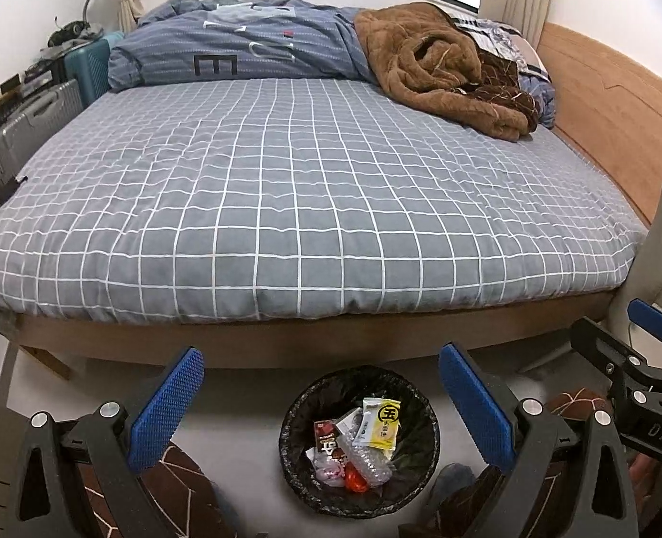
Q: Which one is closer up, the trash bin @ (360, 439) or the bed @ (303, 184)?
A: bed
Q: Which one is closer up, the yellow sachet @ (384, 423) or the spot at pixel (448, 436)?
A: yellow sachet @ (384, 423)
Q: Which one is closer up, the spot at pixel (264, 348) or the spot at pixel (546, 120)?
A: spot at pixel (264, 348)
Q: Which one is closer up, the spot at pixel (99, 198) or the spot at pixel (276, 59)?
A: spot at pixel (99, 198)
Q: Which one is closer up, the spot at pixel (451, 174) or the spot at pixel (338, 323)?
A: spot at pixel (338, 323)
